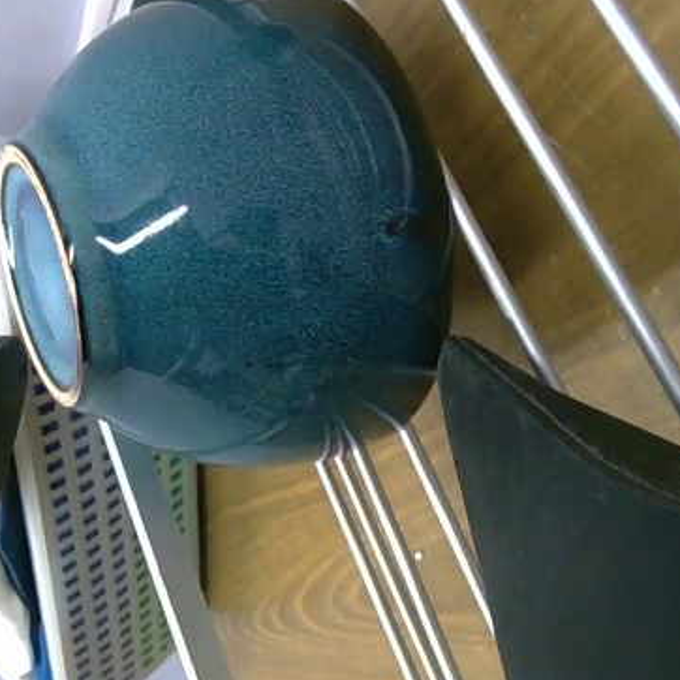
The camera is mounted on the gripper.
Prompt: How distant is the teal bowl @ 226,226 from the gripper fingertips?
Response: about 0.031m

